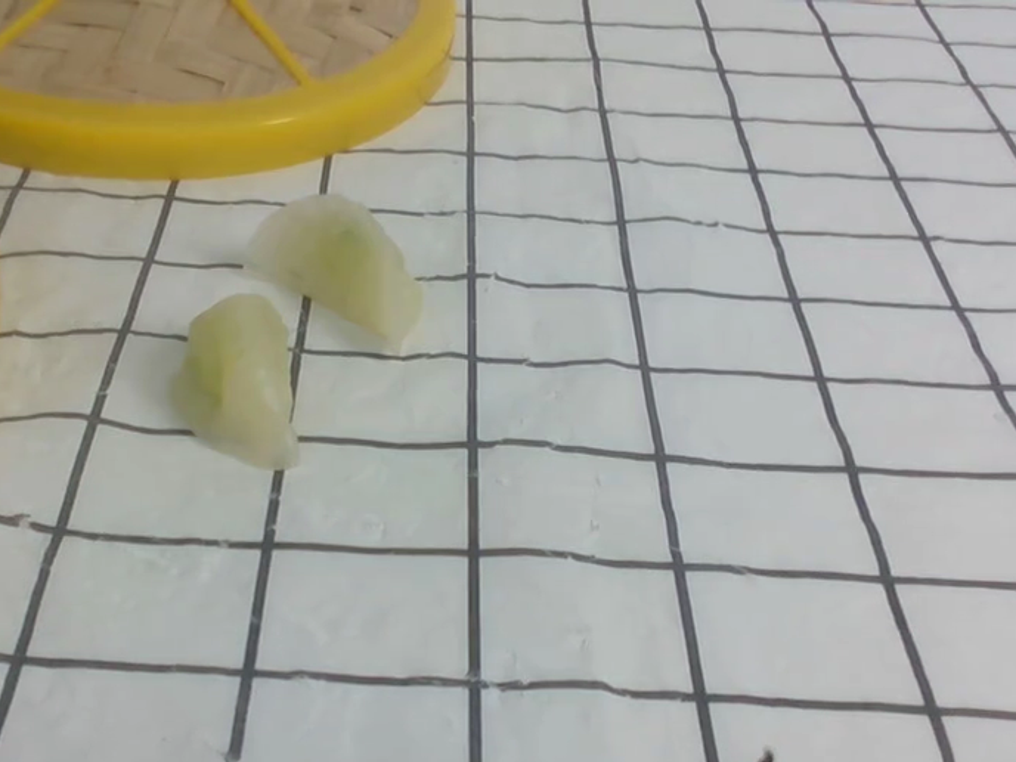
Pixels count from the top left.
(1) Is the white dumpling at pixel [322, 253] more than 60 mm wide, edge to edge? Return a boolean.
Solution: False
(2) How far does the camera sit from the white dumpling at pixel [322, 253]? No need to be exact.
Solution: About 0.38 m.
